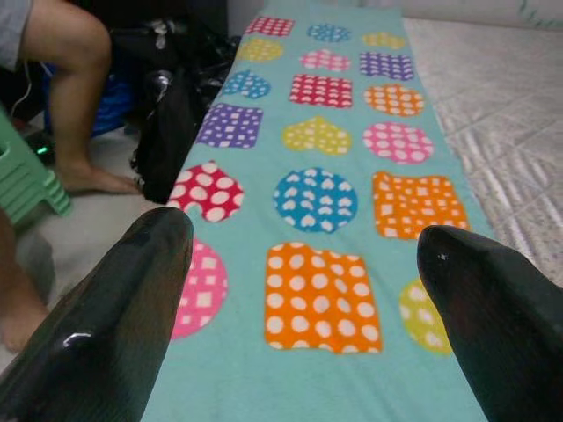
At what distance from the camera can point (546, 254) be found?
1.580 feet

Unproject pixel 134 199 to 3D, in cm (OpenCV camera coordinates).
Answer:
(-45.3, -3.1, 105.9)

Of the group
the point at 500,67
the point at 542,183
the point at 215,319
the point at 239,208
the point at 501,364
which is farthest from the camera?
the point at 500,67

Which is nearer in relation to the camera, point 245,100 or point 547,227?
point 547,227

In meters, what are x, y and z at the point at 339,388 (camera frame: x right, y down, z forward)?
(0.051, 0.172, 0.341)

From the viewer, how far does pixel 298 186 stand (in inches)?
21.32

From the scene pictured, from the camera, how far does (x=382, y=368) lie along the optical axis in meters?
0.356

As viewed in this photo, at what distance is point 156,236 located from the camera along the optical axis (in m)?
0.079

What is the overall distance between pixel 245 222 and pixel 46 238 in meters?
0.750

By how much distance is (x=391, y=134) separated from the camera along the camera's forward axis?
0.656 meters

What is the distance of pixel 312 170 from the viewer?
57.1 cm

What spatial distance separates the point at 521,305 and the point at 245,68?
831 mm

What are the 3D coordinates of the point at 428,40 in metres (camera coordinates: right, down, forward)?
(0.411, -0.489, 1.023)

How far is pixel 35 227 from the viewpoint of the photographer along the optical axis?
3.185 ft

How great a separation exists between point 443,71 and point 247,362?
835 millimetres

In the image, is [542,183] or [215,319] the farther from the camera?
[542,183]

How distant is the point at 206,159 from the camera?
0.573m

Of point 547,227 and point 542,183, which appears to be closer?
point 547,227

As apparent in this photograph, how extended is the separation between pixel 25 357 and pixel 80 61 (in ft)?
2.904

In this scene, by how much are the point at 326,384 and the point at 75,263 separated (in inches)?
31.51

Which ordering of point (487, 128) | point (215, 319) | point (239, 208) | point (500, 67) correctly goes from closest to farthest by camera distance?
point (215, 319) < point (239, 208) < point (487, 128) < point (500, 67)

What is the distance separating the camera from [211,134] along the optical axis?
0.620 meters

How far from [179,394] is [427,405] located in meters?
0.234
